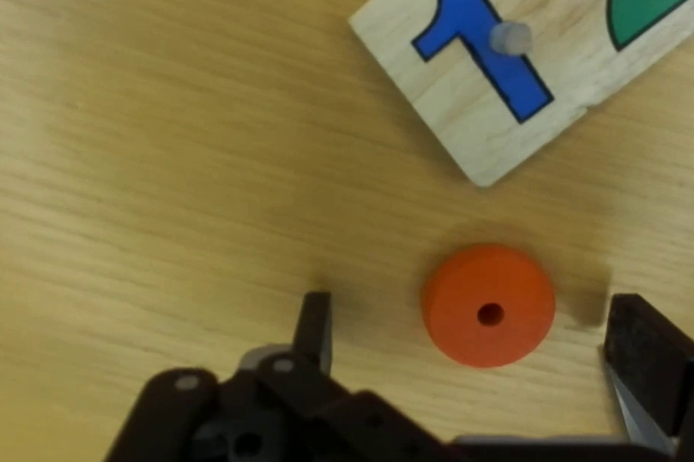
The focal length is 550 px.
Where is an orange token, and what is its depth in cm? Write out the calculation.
Position in the image: (488, 289)
Opposite edges: (442, 351), (534, 259)
Apparent span = sqrt((534 - 442)^2 + (351 - 259)^2) = 130 px
Real span ≈ 3.7 cm
Distance = focal length * real span / apparent span = 550 * 3.7 / 130 = 15.7 cm
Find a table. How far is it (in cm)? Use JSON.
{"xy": [109, 191], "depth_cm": 15.0}
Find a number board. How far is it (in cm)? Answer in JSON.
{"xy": [566, 52], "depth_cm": 12.9}
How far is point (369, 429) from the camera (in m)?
0.090
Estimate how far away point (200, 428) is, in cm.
9.9
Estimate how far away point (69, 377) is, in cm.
17.0
